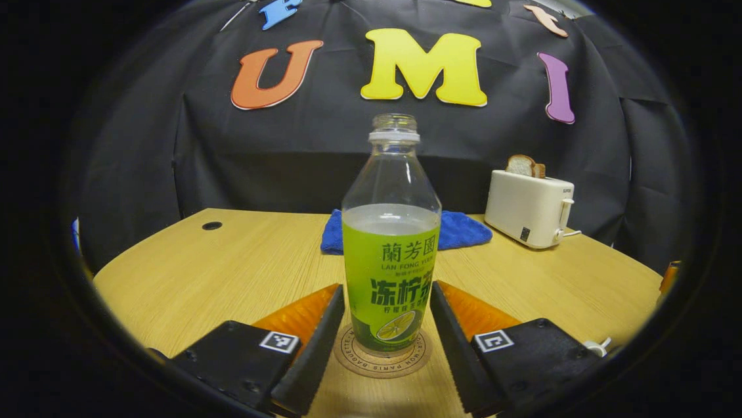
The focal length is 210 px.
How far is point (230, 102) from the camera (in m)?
0.435
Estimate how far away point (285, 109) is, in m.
0.445
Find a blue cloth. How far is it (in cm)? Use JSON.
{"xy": [463, 232], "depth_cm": 37.7}
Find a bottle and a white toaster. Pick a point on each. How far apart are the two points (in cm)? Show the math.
Bottle: pixel (390, 202), depth: about 10.0 cm
White toaster: pixel (530, 201), depth: about 32.5 cm
Difference across the image: about 26.9 cm
Depth difference = 32.5 - 10.0 = 22.5 cm
Total distance = sqrt(difference across the image^2 + depth difference^2) = sqrt(26.9^2 + 22.5^2) = 35.1 cm
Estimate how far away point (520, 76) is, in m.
0.419
